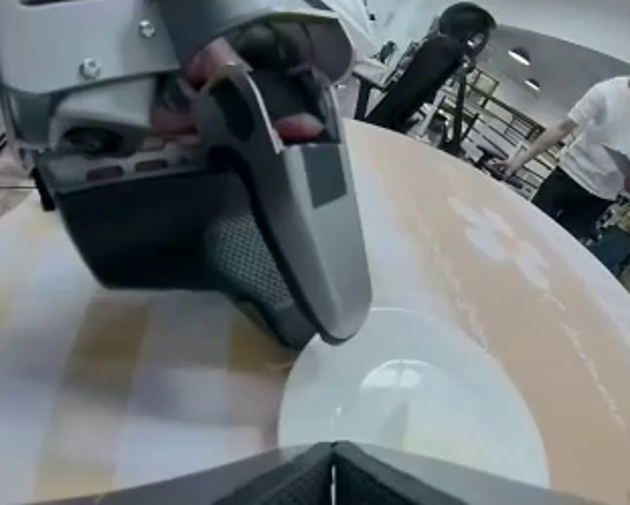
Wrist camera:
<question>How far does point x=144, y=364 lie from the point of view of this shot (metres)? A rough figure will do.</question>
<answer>0.11 metres.</answer>
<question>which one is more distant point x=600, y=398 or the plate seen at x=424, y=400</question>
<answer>Point x=600, y=398.</answer>
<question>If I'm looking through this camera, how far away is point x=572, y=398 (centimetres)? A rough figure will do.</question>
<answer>18 centimetres.</answer>
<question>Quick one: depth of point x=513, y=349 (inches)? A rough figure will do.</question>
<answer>8 inches.</answer>
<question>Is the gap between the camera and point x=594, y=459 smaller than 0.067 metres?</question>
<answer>No.</answer>
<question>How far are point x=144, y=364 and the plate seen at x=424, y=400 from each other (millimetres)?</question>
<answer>137 millimetres.</answer>
